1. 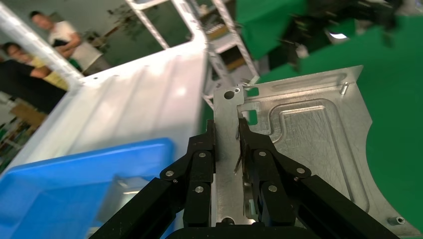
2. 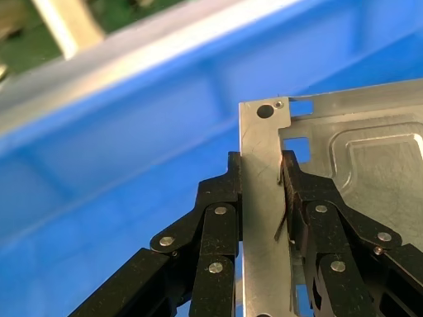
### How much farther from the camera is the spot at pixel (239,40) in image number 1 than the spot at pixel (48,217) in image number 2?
1219 millimetres.

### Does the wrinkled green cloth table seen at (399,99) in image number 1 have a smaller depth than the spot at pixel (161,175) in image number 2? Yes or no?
No.

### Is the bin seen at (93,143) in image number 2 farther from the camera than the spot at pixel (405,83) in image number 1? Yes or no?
No.

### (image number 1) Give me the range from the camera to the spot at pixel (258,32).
1330 millimetres.

